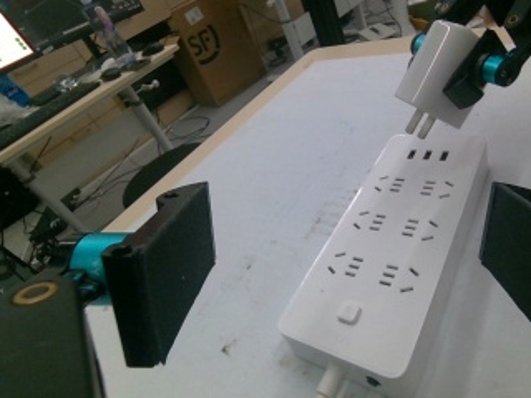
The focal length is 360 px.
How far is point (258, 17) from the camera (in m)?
2.751
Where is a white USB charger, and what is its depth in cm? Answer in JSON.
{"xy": [432, 70], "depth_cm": 20.4}
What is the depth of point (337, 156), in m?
0.406
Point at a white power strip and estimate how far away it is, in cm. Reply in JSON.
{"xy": [385, 256], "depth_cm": 24.4}
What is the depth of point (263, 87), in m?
2.594
